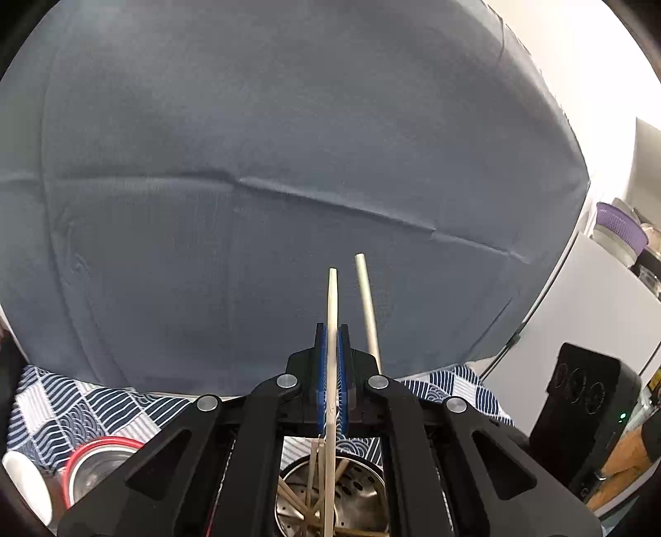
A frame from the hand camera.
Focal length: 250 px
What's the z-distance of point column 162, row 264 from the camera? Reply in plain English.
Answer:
Roughly 18.4cm from the viewpoint.
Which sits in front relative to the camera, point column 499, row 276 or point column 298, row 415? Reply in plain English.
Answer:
Point column 298, row 415, it seems.
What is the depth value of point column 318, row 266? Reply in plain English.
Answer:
Roughly 23.9cm.
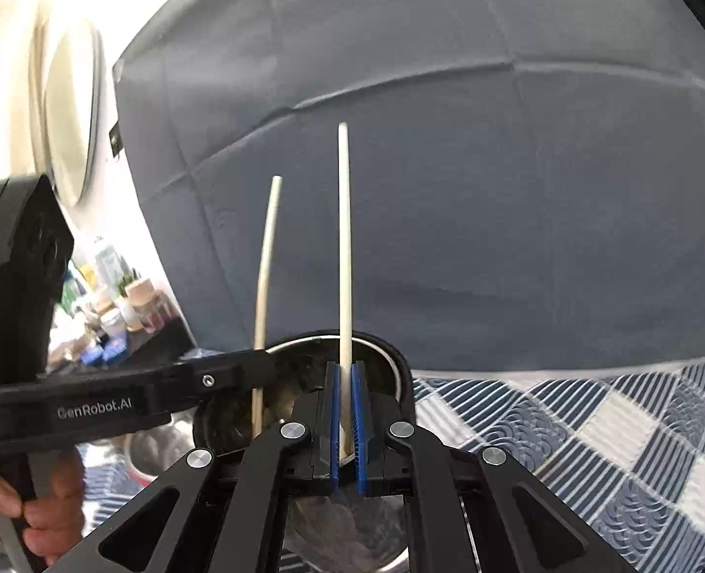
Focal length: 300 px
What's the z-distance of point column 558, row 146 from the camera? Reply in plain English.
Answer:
Roughly 18.4cm from the viewpoint.
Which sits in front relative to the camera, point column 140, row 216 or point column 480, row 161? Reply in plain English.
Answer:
Point column 480, row 161, it seems.
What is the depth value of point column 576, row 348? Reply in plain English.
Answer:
Roughly 25.0cm.
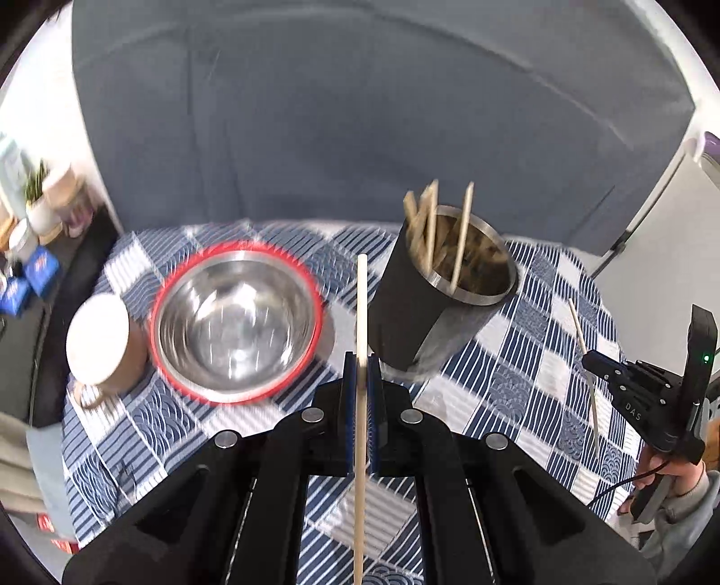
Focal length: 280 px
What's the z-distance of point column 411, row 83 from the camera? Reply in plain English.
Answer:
Roughly 24.1cm from the viewpoint.
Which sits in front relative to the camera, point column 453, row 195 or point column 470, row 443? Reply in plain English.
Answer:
Point column 470, row 443, it seems.
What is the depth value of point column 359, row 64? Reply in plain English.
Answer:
Roughly 21.8cm.
